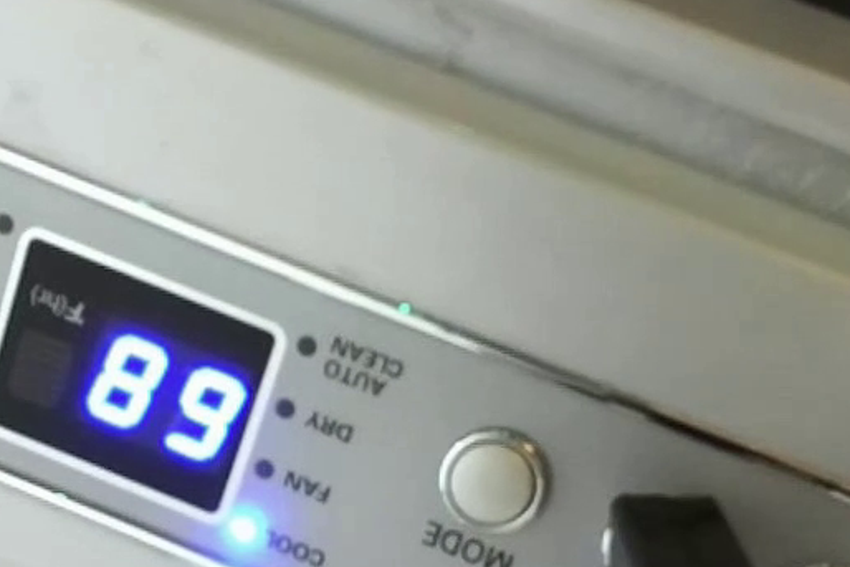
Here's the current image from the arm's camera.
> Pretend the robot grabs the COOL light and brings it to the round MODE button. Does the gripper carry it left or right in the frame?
right
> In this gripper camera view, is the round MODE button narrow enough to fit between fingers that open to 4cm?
yes
